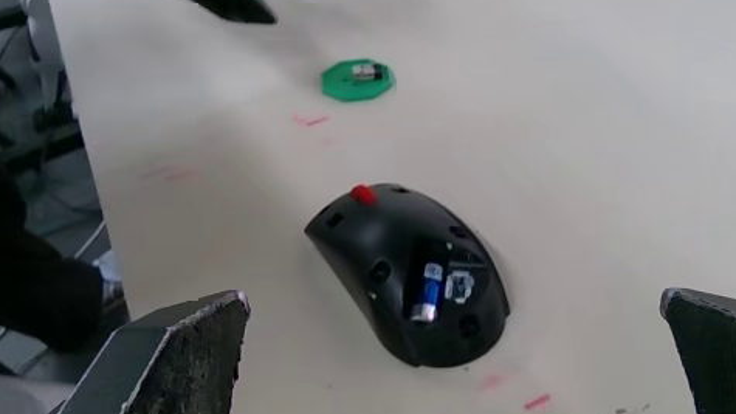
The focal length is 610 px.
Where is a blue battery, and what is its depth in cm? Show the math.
Location: (425, 307)
Edge pixels: (422, 321), (433, 264)
Size in pixels = sqrt((433 - 422)**2 + (321 - 264)**2) = 58 px
Real size ~ 2.4 cm
Distance = focal length * real size / size in pixels = 610 * 2.4 / 58 = 25.2 cm
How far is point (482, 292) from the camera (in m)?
0.242
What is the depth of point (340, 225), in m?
0.275
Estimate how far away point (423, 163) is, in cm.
33.5
